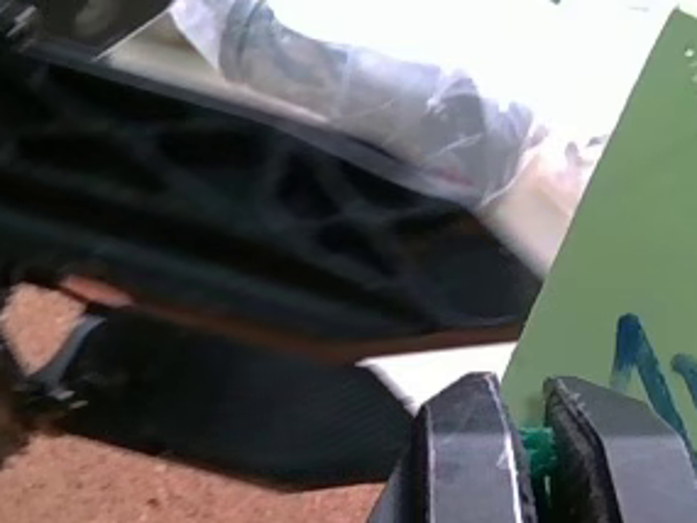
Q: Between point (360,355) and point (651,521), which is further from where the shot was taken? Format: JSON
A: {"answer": "point (360,355)"}
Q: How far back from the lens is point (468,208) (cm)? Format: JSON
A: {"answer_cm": 12.7}
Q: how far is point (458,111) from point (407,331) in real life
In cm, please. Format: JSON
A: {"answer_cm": 29.8}
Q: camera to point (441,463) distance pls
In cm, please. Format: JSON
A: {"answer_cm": 7.5}
